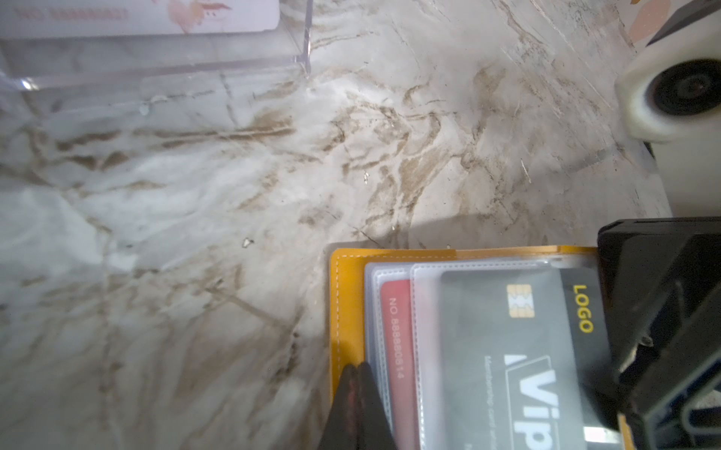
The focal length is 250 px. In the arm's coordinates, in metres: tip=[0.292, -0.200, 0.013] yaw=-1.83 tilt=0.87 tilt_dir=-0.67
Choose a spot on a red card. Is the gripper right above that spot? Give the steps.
Red card: pixel (397, 331)
Going straight down, the gripper lands at: (345, 380)
Offset right in the picture ≈ 0.013 m
Offset up in the picture ≈ 0.017 m
Picture right, in the arm's axes = (cos(yaw), sin(yaw)) = (cos(-1.83), sin(-1.83)) = (-0.256, -0.967)
Picture up, in the arm's axes = (-sin(yaw), cos(yaw)) = (0.967, -0.256)
Move = offset right · picture right + offset up · picture up = 0.013 · (-0.256, -0.967) + 0.017 · (0.967, -0.256) = (0.013, -0.017) m
New position = tip + move = (0.292, -0.200) + (0.013, -0.017) = (0.305, -0.217) m
Length of the move = √(0.013² + (-0.017)²) = 0.021 m
Lined up (within 0.02 m)? 0.021 ≥ 0.02, so no
